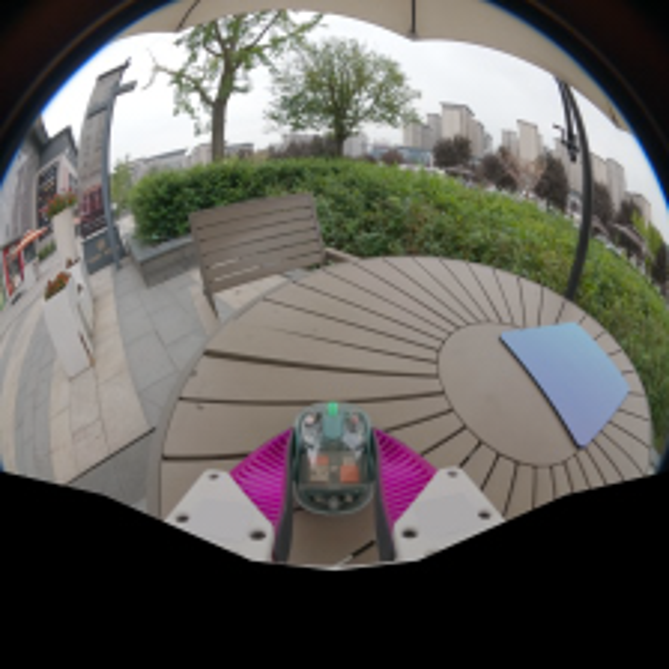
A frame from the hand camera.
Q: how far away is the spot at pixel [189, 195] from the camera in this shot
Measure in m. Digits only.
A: 2.330
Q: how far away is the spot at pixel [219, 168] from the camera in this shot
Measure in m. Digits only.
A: 2.469
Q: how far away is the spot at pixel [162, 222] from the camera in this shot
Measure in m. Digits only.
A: 2.294
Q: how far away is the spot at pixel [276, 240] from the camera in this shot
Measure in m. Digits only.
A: 0.871
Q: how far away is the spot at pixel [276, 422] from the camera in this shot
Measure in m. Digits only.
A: 0.219
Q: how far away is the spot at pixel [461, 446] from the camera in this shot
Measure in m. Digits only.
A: 0.193
